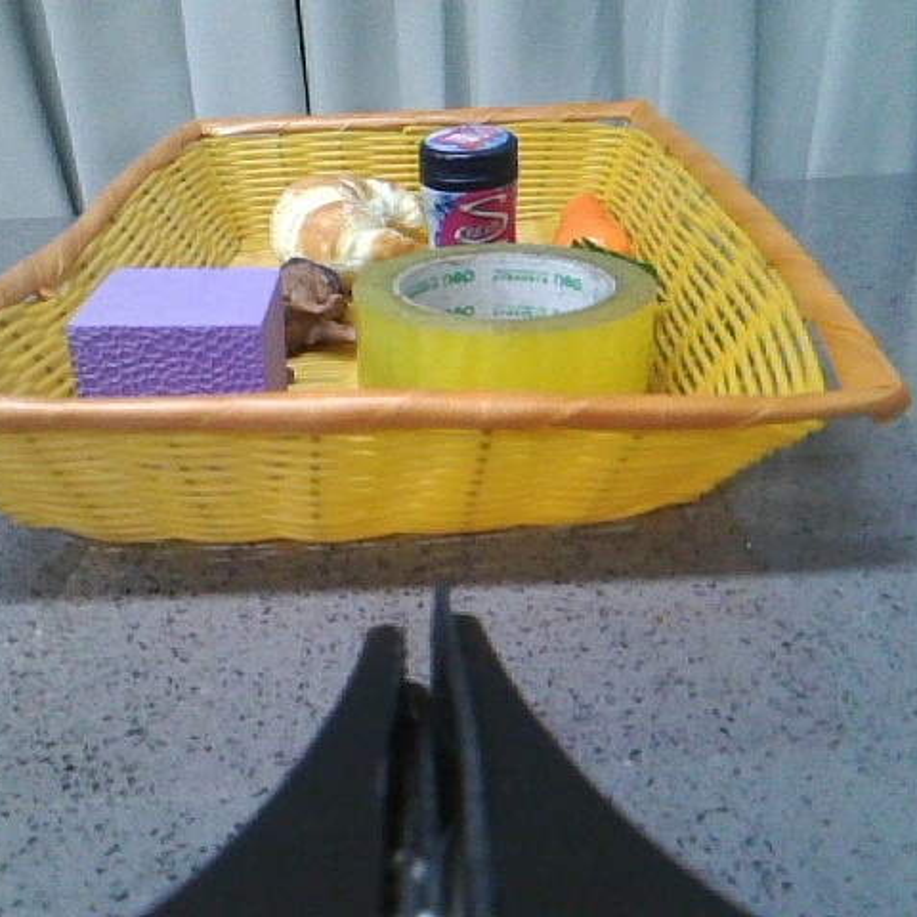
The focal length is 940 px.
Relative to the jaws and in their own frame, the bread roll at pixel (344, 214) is 0.038 m left, 0.008 m up and 0.392 m forward.
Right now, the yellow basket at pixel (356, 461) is 0.145 m from the gripper tips.
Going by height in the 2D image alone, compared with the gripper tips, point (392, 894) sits lower.
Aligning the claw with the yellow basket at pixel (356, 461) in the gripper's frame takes 0.018 m left and 0.026 m down.
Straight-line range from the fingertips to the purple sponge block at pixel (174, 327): 0.201 m.
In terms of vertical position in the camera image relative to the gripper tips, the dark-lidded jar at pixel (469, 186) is further up.
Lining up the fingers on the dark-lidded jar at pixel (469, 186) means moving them 0.023 m right and 0.026 m up.
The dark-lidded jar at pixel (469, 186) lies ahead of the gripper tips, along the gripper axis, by 0.355 m.
